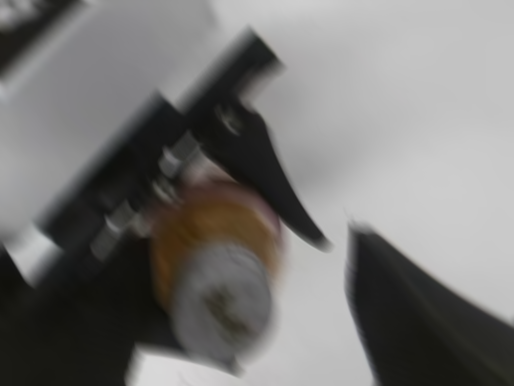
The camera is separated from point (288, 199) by 157 mm.
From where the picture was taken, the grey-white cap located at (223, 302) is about 100 mm away.
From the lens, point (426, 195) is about 342 mm away.
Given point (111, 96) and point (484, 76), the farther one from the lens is point (484, 76).
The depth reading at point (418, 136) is 337 mm.
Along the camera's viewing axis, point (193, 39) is 76 mm out.
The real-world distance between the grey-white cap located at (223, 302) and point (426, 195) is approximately 286 mm.
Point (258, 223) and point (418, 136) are 243 mm apart.
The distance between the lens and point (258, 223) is 143 mm.
